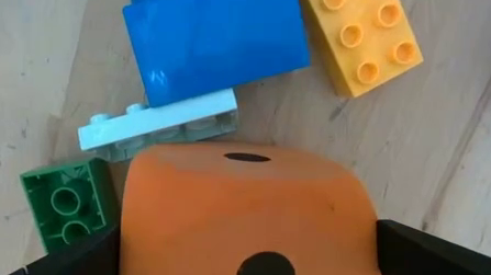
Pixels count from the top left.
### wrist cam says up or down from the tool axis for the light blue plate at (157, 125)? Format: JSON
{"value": "up"}

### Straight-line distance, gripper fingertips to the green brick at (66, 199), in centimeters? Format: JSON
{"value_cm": 8.4}

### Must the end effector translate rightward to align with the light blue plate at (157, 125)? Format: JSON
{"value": false}

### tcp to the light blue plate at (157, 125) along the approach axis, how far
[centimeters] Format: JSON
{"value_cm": 3.9}

